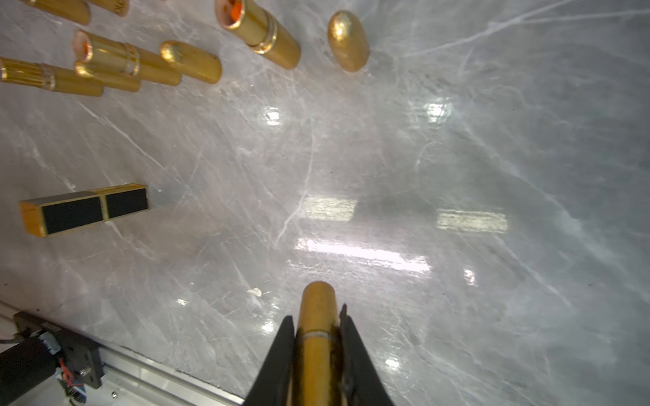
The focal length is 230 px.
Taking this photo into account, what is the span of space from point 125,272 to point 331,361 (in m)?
0.297

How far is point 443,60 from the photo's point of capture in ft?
0.415

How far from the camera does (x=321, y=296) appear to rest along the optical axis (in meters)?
0.101

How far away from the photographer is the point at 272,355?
0.072 metres

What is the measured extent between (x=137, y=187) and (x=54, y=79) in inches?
3.83

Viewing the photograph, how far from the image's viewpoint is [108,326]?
29.8cm

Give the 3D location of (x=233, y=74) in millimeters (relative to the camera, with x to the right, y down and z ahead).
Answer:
(-63, -86, 171)

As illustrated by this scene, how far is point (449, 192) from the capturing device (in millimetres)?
138

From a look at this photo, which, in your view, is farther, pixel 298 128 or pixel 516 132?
pixel 298 128

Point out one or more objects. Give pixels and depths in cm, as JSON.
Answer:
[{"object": "black-and-gold square tube", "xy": [84, 209], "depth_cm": 17.8}, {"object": "gold tube", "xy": [318, 299], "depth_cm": 9.9}]

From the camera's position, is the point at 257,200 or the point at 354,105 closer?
the point at 354,105

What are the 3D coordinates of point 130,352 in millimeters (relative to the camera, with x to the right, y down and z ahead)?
(-242, 186, 294)

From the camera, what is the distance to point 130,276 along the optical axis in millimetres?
261

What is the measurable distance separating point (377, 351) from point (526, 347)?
0.305ft

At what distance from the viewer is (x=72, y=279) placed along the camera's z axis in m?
0.304

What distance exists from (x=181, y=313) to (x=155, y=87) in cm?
21.0

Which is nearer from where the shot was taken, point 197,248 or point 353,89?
point 353,89

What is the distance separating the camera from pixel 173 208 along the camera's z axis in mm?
217
